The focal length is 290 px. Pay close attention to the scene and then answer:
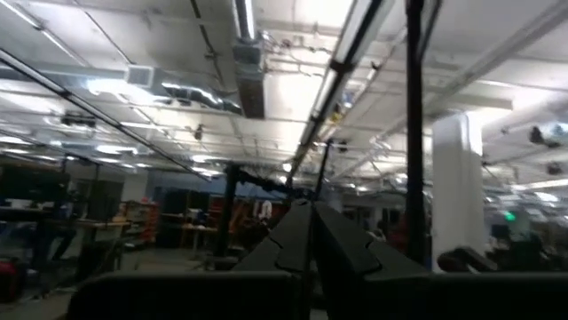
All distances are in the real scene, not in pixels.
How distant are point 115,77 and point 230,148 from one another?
2002 millimetres

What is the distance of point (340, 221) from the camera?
8.5cm

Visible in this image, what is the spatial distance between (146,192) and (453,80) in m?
4.530

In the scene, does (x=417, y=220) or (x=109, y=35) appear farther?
(x=109, y=35)

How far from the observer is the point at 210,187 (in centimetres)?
477.4

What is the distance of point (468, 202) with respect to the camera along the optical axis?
2979 mm

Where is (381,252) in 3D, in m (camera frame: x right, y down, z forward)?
(0.022, 0.021, 0.066)

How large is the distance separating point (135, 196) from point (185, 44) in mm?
2707

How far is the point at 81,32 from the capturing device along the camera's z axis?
2.943 meters

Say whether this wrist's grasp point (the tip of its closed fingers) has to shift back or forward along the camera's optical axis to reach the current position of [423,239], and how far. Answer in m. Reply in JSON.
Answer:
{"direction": "forward", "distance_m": 0.596}

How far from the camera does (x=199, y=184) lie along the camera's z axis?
4.753m

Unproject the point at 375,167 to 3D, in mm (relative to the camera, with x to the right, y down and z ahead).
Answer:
(1393, 75, 4483)

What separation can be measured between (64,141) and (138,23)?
2777mm

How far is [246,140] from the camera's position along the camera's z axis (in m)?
4.827

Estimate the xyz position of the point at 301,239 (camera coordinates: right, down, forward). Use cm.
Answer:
(0.4, 1.9, 7.3)

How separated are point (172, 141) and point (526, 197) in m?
5.574

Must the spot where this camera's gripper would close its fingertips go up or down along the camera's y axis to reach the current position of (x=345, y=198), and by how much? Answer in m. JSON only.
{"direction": "down", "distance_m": 0.537}

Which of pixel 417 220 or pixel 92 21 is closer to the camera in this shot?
pixel 417 220

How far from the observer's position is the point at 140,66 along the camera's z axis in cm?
335.1

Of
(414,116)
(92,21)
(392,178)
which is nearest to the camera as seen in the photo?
(414,116)

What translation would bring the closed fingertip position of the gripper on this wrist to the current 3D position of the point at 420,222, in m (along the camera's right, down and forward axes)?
(0.319, 0.128, 0.594)

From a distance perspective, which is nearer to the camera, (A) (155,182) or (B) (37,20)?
(B) (37,20)

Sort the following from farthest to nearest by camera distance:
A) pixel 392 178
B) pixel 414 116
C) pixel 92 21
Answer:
1. pixel 392 178
2. pixel 92 21
3. pixel 414 116

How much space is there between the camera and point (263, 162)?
4912mm

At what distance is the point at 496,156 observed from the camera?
423.0 cm

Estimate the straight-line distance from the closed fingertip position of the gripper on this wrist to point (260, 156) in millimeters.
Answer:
4889
